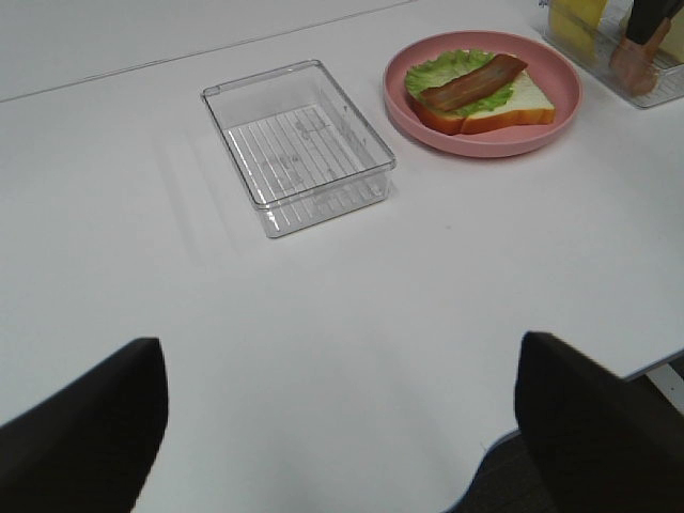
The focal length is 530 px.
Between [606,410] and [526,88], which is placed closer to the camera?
[606,410]

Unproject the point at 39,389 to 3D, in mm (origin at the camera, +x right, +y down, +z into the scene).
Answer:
(-220, 114, 388)

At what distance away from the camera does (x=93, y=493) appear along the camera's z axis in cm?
8.8

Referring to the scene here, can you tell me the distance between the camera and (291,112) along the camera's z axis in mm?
600

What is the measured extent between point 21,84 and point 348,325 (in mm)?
530

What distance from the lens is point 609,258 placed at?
1.473ft

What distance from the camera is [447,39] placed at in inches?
25.13

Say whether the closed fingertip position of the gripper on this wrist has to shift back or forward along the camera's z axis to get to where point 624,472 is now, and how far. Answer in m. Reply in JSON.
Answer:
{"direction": "back", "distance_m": 0.040}

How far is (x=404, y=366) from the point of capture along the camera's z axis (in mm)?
390

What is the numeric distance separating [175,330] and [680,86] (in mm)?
580

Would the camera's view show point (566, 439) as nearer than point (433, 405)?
Yes

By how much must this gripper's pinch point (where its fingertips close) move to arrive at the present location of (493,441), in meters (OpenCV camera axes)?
(0.102, 0.107, 0.233)

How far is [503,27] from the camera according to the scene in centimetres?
70.6

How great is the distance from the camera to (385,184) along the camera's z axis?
488mm

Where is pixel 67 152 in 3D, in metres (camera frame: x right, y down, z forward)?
(-0.290, -0.087, 0.567)

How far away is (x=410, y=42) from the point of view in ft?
2.267

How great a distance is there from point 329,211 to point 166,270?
0.153 meters

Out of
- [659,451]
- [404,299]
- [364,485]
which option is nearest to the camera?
[659,451]

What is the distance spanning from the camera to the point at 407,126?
1.809 feet

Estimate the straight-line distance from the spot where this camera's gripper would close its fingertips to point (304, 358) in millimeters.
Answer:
285

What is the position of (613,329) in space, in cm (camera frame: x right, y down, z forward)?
(20.8, 7.3, 40.4)

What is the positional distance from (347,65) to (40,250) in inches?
15.81

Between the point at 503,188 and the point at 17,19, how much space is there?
28.48 inches

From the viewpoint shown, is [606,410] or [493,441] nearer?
[606,410]

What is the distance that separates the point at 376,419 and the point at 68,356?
23.8 centimetres

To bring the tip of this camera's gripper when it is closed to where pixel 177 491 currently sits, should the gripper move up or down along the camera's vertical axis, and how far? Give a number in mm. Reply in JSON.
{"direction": "down", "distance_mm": 132}

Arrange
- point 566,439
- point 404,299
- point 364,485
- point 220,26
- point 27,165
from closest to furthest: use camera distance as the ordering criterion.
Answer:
1. point 566,439
2. point 364,485
3. point 404,299
4. point 27,165
5. point 220,26
